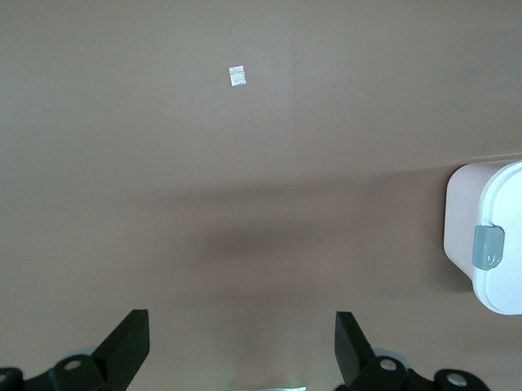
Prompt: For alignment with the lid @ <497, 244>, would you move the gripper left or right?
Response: right

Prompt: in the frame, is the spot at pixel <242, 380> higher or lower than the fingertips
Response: lower

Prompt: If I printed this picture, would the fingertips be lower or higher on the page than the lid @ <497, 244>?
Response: lower

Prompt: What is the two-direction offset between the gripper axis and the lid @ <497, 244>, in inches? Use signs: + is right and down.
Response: 13.4, 1.1

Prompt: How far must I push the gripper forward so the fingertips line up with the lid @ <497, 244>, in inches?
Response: 10.9

